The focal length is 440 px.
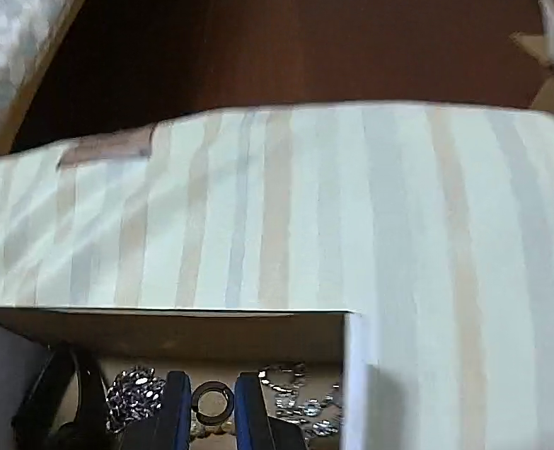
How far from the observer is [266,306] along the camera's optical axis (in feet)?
0.696

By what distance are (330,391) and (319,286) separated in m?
0.052

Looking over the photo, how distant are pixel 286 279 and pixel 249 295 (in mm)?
21

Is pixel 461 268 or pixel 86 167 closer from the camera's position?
pixel 461 268

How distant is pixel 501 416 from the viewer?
6.41 inches

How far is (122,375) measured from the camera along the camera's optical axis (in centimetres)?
20.0

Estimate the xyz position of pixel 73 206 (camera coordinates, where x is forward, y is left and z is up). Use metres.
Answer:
(0.263, 0.131, 0.014)

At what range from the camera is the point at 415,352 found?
18.6cm

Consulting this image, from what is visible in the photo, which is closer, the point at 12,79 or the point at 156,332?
the point at 156,332

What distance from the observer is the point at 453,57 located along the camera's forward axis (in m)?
0.894

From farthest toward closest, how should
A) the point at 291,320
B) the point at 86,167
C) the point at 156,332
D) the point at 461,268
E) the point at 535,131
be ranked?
1. the point at 86,167
2. the point at 535,131
3. the point at 461,268
4. the point at 156,332
5. the point at 291,320

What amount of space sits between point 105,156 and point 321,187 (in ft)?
0.491

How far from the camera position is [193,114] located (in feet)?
3.118

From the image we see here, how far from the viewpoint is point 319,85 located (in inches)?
36.22

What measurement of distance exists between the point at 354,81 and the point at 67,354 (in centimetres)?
84.6

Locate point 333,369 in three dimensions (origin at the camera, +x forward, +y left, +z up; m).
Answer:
(0.187, -0.027, -0.064)

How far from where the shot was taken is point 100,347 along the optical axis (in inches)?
7.76

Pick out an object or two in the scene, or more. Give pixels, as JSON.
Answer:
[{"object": "similar ring", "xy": [211, 404]}, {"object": "black band", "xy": [63, 417]}]
